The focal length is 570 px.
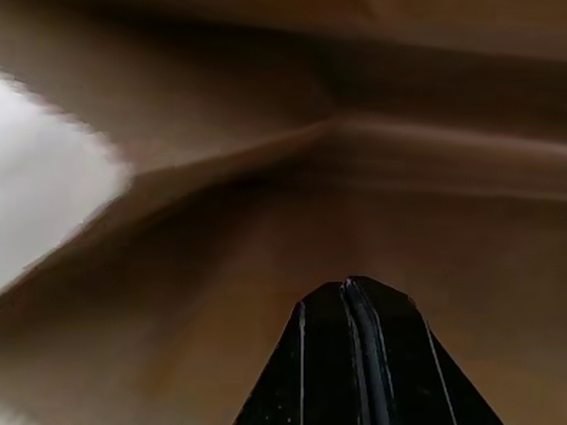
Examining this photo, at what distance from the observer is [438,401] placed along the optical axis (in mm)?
61

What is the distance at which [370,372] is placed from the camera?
64 millimetres

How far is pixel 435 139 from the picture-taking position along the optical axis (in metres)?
0.148

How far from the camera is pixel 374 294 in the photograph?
79mm

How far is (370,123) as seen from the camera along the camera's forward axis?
0.149 meters

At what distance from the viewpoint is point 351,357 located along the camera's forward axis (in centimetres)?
6.7

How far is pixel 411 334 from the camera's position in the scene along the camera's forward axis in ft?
0.230

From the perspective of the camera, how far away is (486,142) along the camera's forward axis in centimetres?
14.5

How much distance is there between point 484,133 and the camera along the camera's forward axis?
0.145 metres
